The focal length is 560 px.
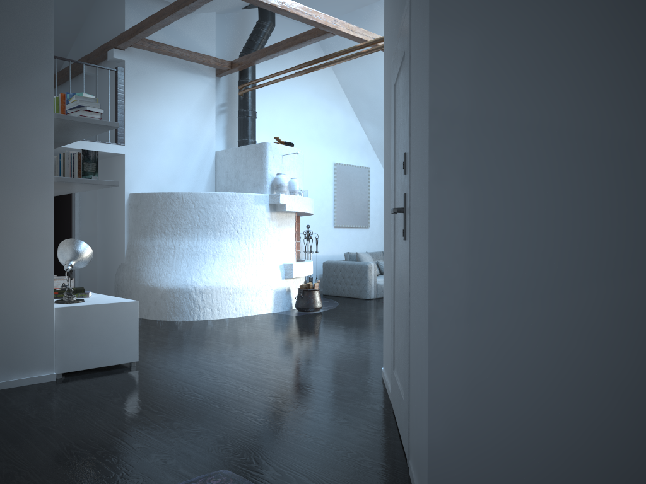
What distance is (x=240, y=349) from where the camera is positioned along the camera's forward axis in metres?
5.00

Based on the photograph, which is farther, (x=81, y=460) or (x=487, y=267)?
(x=81, y=460)

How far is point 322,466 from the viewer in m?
2.43

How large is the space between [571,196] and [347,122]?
937 centimetres

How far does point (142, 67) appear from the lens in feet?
24.9

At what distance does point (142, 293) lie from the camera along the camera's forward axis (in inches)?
273

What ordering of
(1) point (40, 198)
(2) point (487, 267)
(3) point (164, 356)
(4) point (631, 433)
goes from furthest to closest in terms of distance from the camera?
1. (3) point (164, 356)
2. (1) point (40, 198)
3. (2) point (487, 267)
4. (4) point (631, 433)

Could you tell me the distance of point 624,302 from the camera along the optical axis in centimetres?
143

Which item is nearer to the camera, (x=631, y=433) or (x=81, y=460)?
(x=631, y=433)

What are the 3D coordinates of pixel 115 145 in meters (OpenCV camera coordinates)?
(-2.72, -1.27, 7.34)

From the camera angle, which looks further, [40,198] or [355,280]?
[355,280]

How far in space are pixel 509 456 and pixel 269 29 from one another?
7.94 metres

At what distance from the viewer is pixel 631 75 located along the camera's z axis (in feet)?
4.66

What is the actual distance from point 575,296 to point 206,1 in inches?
216

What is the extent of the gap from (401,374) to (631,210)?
5.32ft

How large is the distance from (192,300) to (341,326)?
1.86 m

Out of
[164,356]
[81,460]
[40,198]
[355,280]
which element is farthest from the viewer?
[355,280]

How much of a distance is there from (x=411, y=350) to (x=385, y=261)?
1.54 metres

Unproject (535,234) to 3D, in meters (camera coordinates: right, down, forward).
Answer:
(0.61, -0.02, 1.60)

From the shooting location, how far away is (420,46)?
2085 mm

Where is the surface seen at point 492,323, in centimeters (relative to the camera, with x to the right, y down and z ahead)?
(51, 25, 170)

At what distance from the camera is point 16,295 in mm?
3729

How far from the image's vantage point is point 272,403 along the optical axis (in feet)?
11.0
